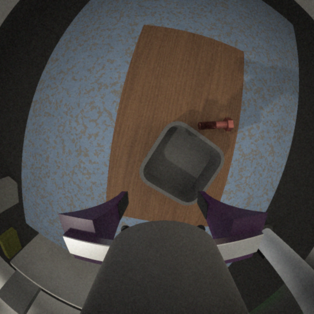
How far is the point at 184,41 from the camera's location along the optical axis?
0.789 ft

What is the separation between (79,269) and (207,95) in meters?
0.687

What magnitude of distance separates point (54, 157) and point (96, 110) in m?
0.156

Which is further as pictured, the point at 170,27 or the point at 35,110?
the point at 35,110

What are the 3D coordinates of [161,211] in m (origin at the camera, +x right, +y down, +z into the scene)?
(0.009, 0.120, 0.297)

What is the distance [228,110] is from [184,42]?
18.4cm

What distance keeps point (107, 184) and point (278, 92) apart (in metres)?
0.491

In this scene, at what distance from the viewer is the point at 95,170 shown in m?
0.284

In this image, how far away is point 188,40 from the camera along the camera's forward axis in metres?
0.240

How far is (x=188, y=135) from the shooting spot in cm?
27.0

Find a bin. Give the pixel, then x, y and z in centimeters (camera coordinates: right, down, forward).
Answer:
(181, 163), at (4.9, 1.3, 27.8)

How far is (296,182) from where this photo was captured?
1097 millimetres

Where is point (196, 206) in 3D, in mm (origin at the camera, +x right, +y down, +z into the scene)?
(87, 112, 296)

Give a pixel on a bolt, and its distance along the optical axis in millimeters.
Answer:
(217, 124), 249 millimeters

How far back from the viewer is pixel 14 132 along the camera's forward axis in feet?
3.347

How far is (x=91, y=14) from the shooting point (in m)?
0.221

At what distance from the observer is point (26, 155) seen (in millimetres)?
280

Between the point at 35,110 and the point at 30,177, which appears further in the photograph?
the point at 30,177
